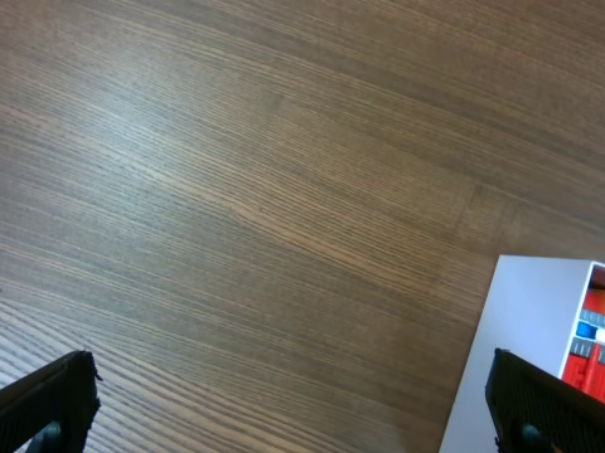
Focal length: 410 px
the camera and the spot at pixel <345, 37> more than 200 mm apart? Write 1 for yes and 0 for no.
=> 1
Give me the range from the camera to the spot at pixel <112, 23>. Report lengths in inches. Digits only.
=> 11.9
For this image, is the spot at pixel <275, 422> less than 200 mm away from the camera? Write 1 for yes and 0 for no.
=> 0
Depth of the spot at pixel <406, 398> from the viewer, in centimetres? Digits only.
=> 30.7
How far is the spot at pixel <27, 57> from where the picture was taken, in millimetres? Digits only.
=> 295
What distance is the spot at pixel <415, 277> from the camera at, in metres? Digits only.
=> 0.311
